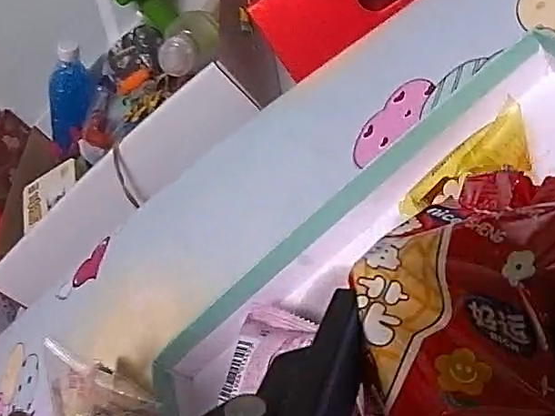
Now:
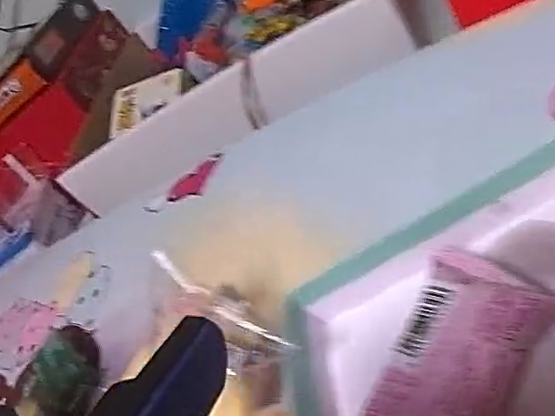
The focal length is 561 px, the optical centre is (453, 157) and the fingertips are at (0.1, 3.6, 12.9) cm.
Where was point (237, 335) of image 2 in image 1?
[117, 401]
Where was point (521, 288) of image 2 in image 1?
[310, 331]
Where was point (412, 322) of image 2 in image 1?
[228, 374]
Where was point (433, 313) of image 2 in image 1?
[239, 364]
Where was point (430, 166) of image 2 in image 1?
[265, 225]
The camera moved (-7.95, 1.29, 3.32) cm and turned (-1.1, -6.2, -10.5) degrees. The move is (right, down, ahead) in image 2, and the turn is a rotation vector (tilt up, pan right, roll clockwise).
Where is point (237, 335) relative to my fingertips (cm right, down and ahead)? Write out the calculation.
Same point in image 1: (117, 401)
Lens distortion: too large to triangulate
Estimated depth ≈ 22.9 cm
Right of the camera ≈ -9.7 cm
Down from the camera ≈ 8.0 cm
Offset = (right, down, depth) - fingertips = (-9.7, 8.0, 22.9) - (0.1, 3.6, 12.9) = (-9.8, 4.4, 10.0) cm
Between the fingers? no
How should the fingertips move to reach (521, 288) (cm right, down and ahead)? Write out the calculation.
Same point in image 1: (310, 331)
Lens distortion: too large to triangulate
Estimated depth ≈ 21.4 cm
Right of the camera = (x - centre x) · depth / focal length = (521 - 453) · 21.4 / 561 = 2.6 cm
Down from the camera = (y - centre y) · depth / focal length = (288 - 157) · 21.4 / 561 = 5.0 cm
Offset = (right, down, depth) - fingertips = (2.6, 5.0, 21.4) - (0.1, 3.6, 12.9) = (2.5, 1.4, 8.5) cm
Between the fingers? no
